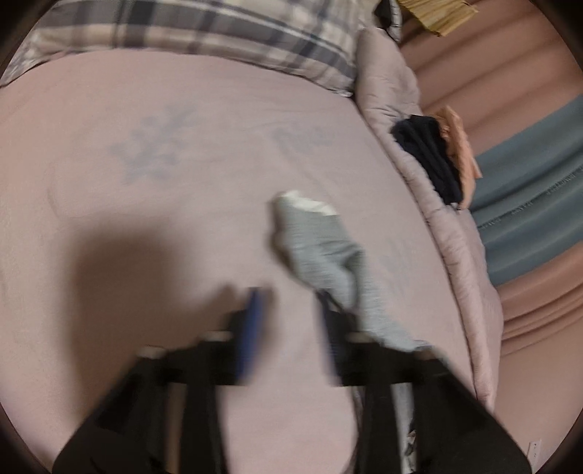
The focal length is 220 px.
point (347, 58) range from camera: 37.1 centimeters
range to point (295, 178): 23.4 centimeters
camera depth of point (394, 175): 48.3 centimeters
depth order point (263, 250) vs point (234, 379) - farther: Point (263, 250)
